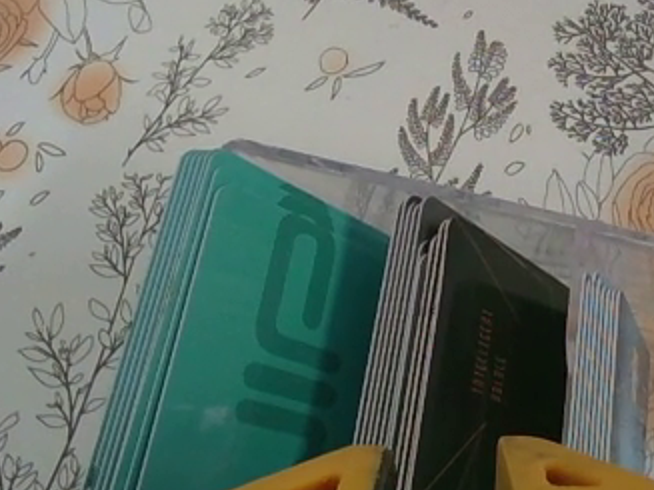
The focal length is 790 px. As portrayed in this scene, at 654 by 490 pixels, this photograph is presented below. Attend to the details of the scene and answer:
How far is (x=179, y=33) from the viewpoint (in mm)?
223

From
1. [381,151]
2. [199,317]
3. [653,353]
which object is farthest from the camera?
[381,151]

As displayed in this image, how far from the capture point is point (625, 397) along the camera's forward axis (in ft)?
0.458

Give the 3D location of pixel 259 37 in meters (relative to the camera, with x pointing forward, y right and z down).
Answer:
(0.221, -0.019, -0.058)

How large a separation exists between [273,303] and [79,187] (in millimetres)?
97

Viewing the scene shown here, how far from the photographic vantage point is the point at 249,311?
0.131 metres

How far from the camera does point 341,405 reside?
0.141m

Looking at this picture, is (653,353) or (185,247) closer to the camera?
(185,247)

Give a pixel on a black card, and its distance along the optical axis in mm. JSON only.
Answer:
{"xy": [477, 349], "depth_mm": 136}

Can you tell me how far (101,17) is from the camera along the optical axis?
227mm

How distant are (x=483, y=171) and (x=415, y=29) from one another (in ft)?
0.155

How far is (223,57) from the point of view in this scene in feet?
0.722

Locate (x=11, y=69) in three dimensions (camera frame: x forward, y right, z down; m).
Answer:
(0.223, -0.085, -0.048)

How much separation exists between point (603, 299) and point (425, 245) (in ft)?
0.108

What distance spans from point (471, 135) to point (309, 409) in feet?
0.328

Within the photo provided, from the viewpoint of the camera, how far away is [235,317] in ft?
0.423

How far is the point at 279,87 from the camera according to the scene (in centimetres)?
21.6
